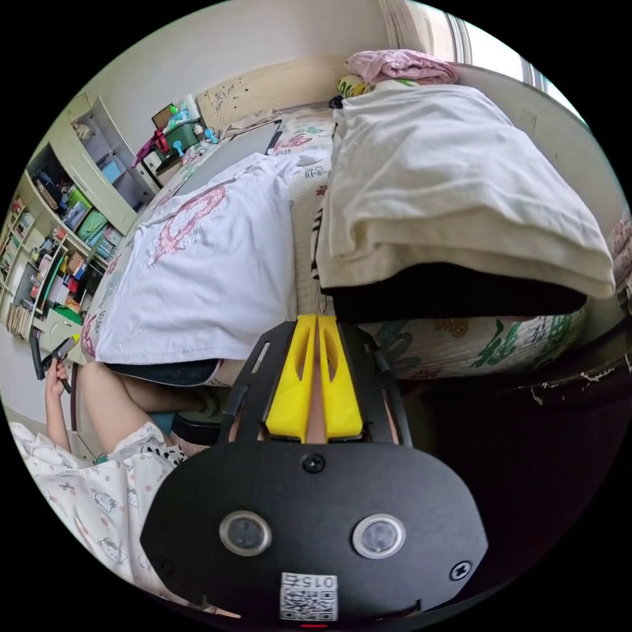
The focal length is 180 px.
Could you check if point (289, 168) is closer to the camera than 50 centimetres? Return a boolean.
false
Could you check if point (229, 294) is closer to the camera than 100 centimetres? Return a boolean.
true
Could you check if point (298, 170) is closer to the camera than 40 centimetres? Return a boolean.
false
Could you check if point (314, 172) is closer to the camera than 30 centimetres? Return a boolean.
false
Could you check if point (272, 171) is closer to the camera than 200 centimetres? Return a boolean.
true
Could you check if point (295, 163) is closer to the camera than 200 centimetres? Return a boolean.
true
